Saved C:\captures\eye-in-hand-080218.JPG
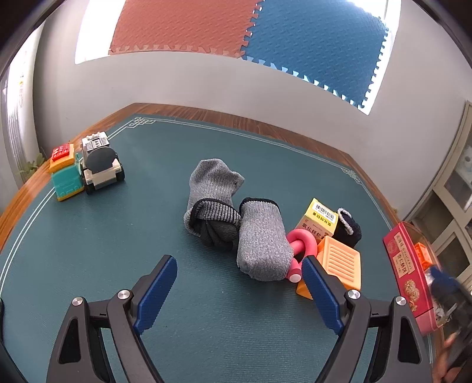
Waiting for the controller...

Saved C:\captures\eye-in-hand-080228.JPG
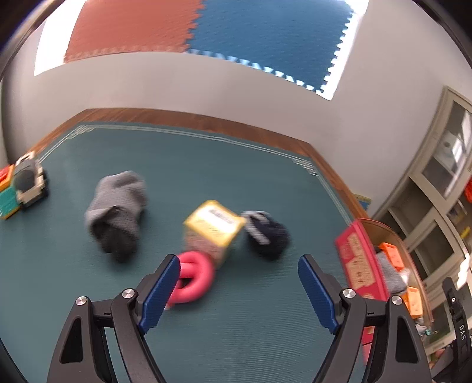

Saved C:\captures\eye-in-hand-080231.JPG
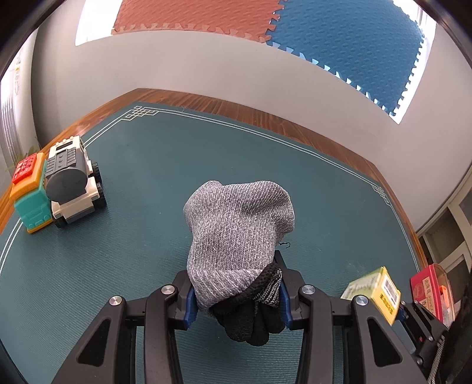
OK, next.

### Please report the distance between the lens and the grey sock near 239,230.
0.097 m

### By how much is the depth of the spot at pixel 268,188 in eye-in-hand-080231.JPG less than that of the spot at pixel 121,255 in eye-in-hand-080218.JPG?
0.055 m

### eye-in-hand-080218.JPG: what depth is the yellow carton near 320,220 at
0.205 m

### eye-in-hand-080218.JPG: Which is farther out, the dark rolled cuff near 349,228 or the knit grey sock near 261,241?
the dark rolled cuff

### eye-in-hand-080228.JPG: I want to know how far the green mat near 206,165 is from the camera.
0.349 m

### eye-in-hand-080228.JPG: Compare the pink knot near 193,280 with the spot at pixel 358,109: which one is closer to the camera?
the pink knot near 193,280

